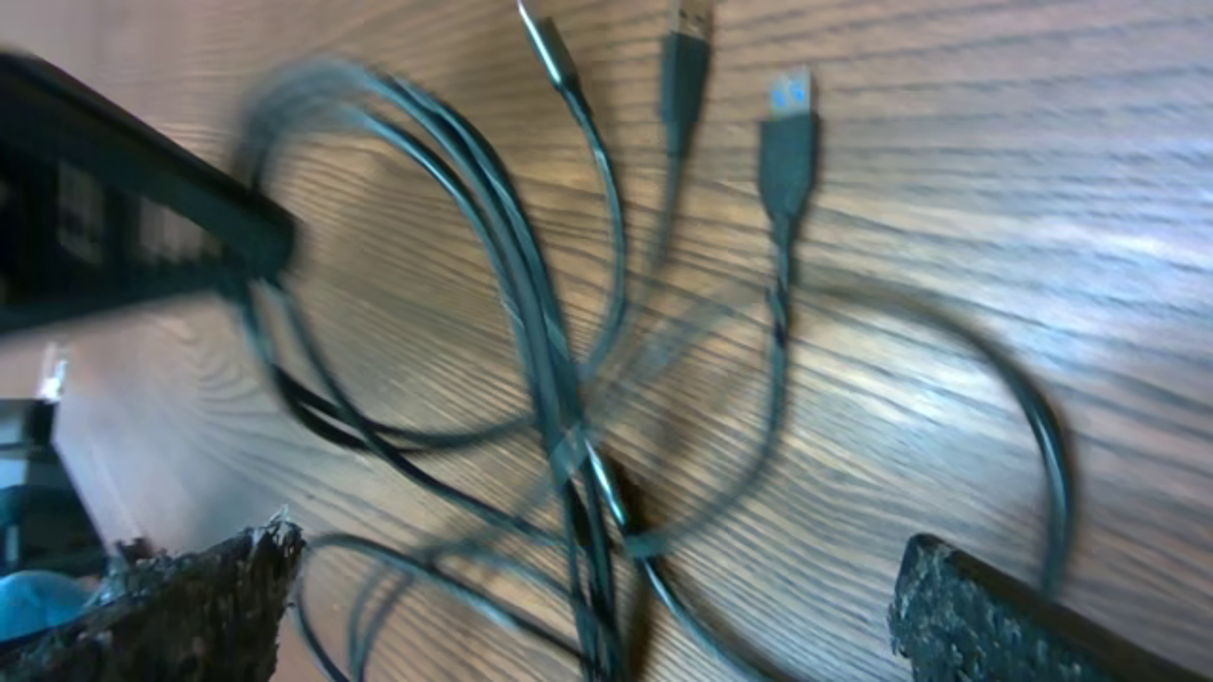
In the real world, how long is the small connector at (789, 129) (cm)? No need to be exact. Say it as you would aloud. -> Five centimetres.
camera to the small connector at (789, 129) distance pls
Report lengths in cm. No need to be exact. Say it as you would aloud. -> Eighteen centimetres.
